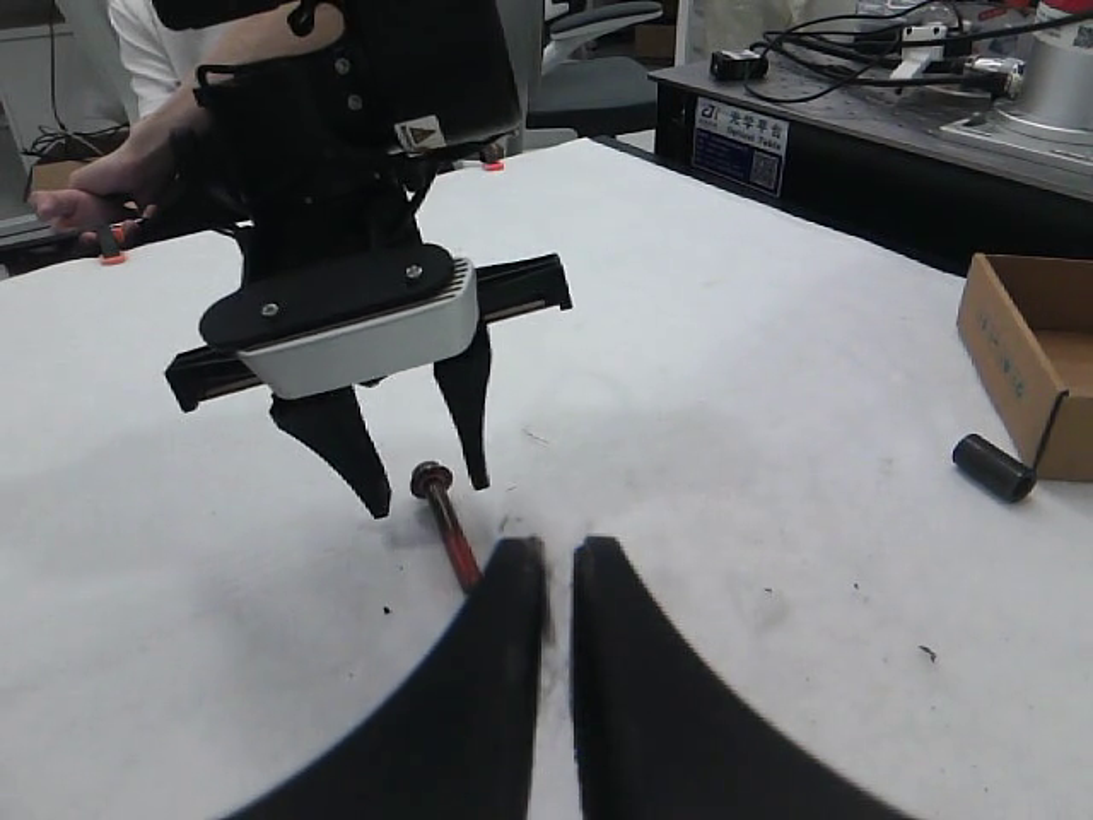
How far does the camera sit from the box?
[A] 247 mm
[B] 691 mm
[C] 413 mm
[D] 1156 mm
C
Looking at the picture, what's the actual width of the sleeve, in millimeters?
21 mm
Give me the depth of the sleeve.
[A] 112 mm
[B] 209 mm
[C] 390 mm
C
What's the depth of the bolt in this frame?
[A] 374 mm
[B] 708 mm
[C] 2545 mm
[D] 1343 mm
A
